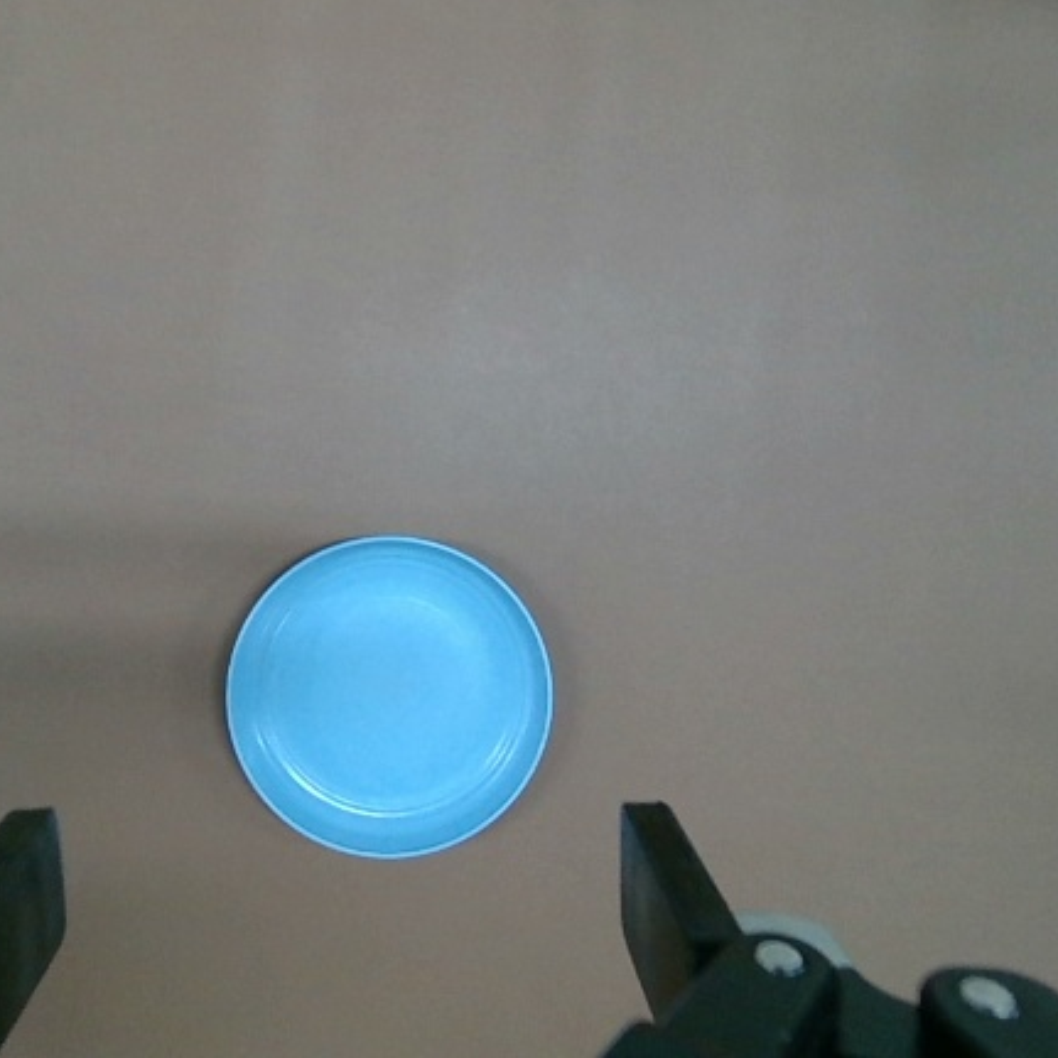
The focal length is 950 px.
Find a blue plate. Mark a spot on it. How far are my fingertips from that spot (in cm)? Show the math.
Where the fingertips would meet: at (343, 818), depth ≈ 16.4 cm
Blue plate: at (389, 695), depth ≈ 59.0 cm
Forward = object depth − fingertip depth = 59.0 − 16.4 = 42.6 cm
Right of the fingertips ≈ 0.0 cm
Down from the fingertips ≈ 7.9 cm
Total distance = √(forward² + right² + down²) = √(42.6² + 0.0² + 7.9²) = 43.3 cm
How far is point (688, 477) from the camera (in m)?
0.595
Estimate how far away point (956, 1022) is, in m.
0.092
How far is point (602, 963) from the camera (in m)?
0.603
